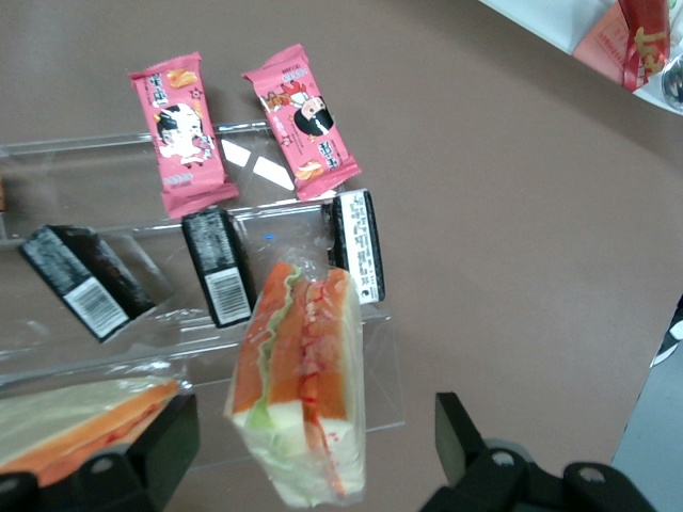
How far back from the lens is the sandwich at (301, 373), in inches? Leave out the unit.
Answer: 6.5
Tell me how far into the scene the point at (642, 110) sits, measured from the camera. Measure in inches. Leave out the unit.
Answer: 18.0
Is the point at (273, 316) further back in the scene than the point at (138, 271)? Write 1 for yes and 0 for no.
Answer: 0
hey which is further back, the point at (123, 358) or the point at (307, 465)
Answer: point at (123, 358)
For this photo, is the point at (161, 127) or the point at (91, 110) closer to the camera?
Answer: point at (161, 127)
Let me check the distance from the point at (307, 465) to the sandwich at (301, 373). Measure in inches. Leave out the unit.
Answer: 2.0
